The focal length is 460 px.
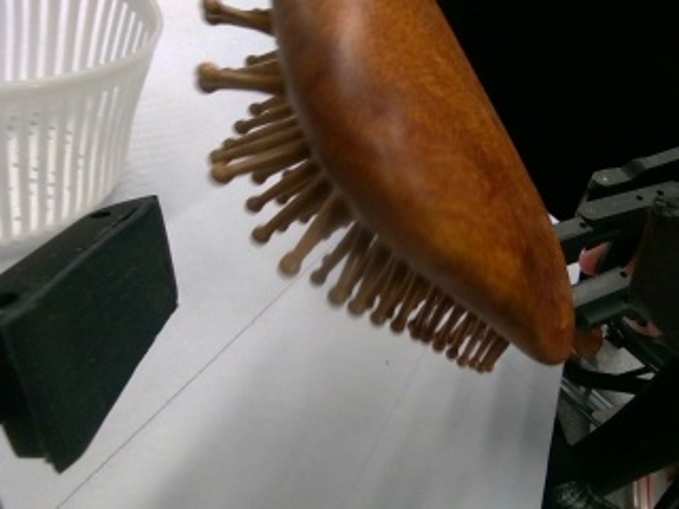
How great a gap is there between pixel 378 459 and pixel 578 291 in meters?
0.140

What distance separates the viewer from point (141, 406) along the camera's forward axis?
20.3cm

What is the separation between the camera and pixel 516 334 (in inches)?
3.74

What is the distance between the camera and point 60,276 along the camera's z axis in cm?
6.3

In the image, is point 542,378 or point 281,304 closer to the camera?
point 281,304

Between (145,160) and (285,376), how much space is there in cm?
15.5

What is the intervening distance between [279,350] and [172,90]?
0.678 ft

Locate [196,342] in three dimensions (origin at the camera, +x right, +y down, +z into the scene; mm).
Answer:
(-70, 43, 231)

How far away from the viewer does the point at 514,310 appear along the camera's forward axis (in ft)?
0.287

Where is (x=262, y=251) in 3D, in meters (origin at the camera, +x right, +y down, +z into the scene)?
(-0.046, -0.002, 0.285)

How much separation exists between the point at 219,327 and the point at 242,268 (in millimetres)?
42

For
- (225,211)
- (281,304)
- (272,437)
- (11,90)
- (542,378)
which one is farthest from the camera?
(542,378)

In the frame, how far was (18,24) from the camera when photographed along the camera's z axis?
0.252 m

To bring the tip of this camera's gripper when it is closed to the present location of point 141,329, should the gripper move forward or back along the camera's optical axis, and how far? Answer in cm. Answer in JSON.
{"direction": "back", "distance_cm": 2.5}

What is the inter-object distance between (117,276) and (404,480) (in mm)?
210

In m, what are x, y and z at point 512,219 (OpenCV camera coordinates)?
(0.032, -0.006, 0.082)

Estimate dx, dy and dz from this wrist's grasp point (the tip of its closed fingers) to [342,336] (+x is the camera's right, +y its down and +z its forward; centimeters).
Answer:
(-1.0, 5.3, 16.8)

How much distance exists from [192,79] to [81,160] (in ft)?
0.566

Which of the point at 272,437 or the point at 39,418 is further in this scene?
the point at 272,437

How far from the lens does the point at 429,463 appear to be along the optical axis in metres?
0.251

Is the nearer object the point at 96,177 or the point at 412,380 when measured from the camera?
the point at 96,177

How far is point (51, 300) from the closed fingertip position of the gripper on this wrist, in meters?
0.068

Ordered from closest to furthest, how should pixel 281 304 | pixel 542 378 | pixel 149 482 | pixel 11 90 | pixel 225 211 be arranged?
1. pixel 11 90
2. pixel 149 482
3. pixel 281 304
4. pixel 225 211
5. pixel 542 378

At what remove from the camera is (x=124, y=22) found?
231 mm

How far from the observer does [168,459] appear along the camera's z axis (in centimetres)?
19.6

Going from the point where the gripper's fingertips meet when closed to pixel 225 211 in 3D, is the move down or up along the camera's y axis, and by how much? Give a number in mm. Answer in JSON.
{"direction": "up", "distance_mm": 22}

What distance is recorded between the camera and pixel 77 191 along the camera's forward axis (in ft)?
0.716
